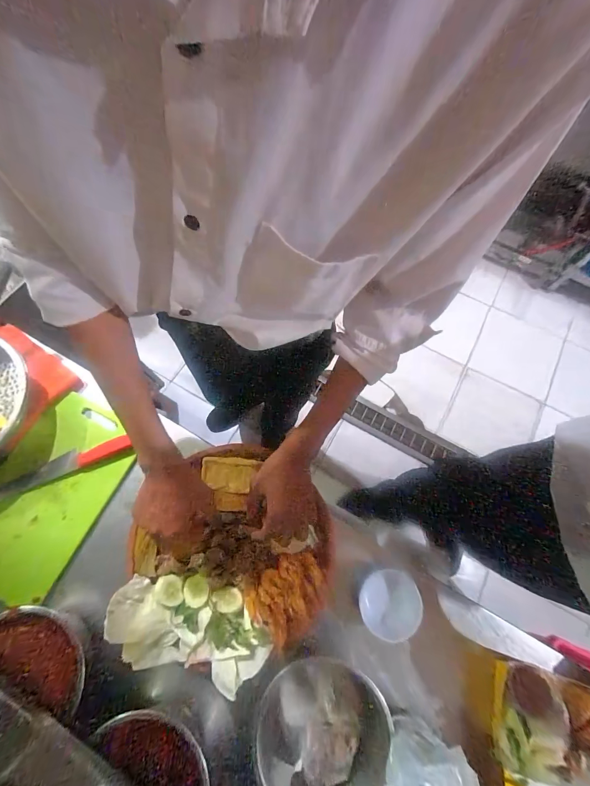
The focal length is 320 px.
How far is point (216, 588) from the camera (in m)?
0.475
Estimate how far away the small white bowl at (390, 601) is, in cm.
49.8
